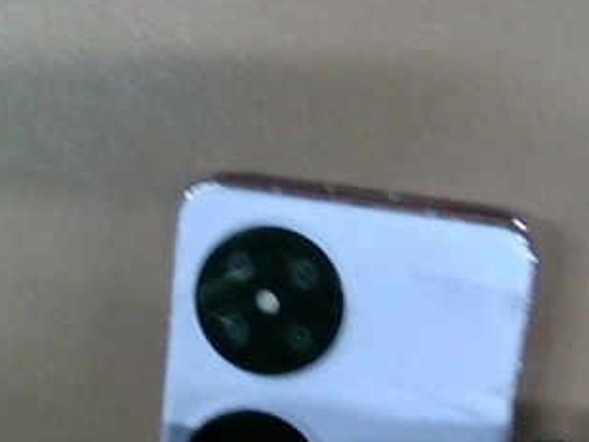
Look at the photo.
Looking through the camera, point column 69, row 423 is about 189 millimeters away.
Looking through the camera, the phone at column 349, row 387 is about 153 millimeters away.
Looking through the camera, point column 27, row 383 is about 190 millimeters away.
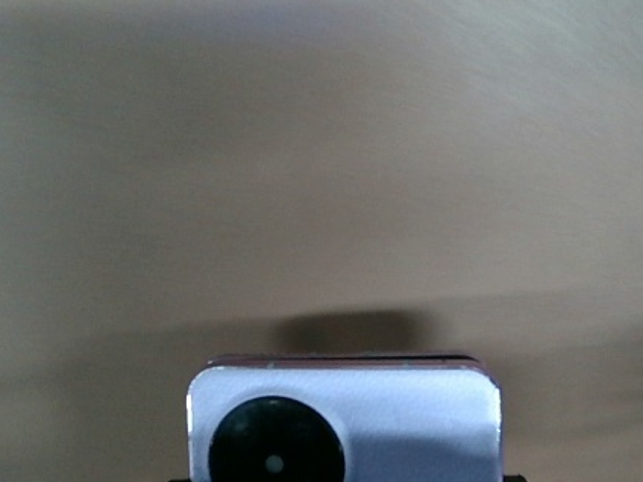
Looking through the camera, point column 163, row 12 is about 151 millimeters away.
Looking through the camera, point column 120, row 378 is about 183 millimeters away.
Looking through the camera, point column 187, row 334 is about 178 millimeters away.
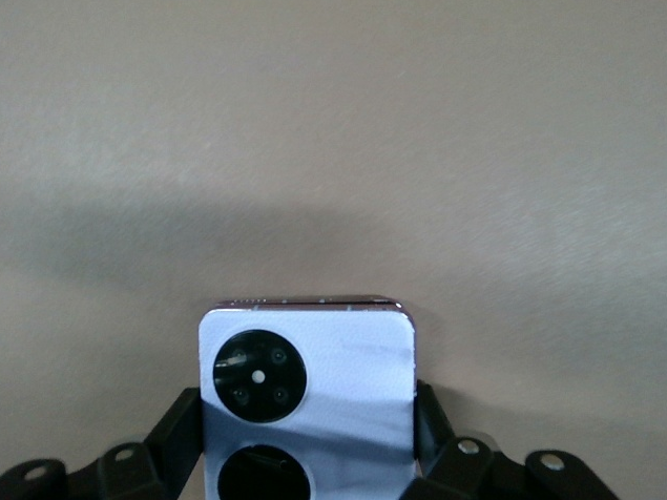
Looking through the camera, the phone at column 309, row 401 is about 133 millimeters away.
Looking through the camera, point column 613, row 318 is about 140 millimeters away.
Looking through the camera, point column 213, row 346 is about 135 millimeters away.
